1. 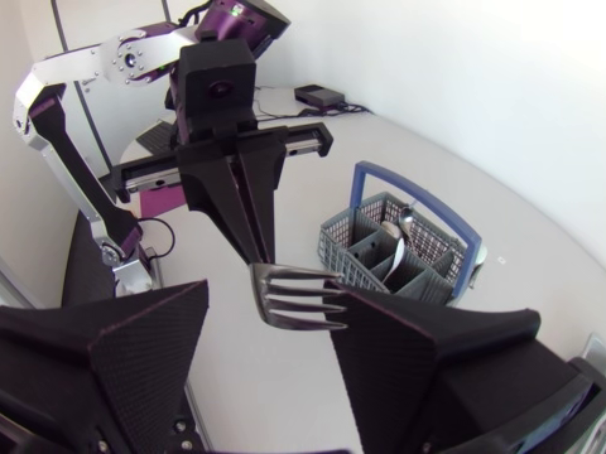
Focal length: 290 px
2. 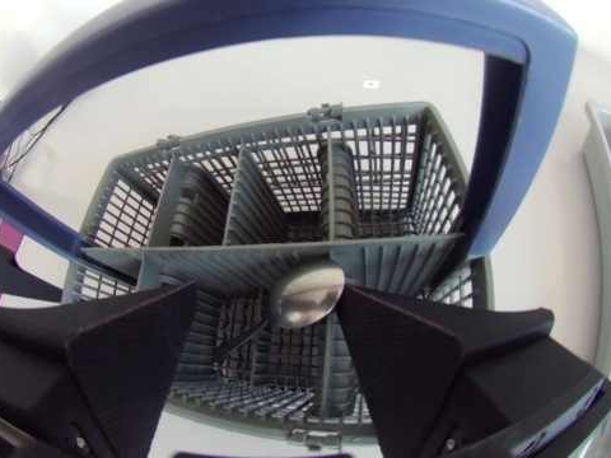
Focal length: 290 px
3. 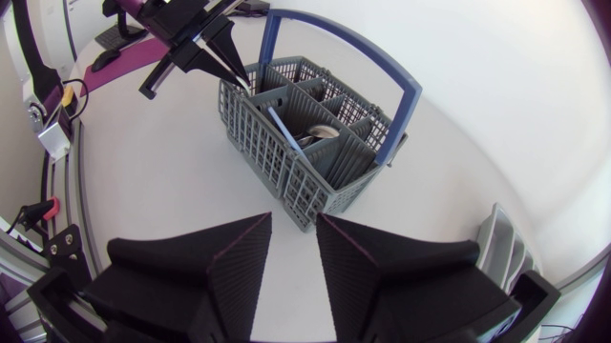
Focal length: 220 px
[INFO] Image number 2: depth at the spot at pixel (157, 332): 0.07 m
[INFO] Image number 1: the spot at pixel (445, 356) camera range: 0.05 m
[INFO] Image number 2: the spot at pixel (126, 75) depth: 0.54 m
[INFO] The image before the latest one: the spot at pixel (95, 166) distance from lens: 0.39 m
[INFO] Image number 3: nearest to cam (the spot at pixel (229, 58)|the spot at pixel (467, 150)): The spot at pixel (229, 58)
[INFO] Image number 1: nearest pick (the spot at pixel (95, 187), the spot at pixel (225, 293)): The spot at pixel (95, 187)
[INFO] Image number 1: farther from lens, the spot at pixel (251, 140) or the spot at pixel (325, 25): The spot at pixel (325, 25)
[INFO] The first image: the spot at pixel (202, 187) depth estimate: 0.17 m
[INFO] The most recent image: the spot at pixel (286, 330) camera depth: 0.19 m
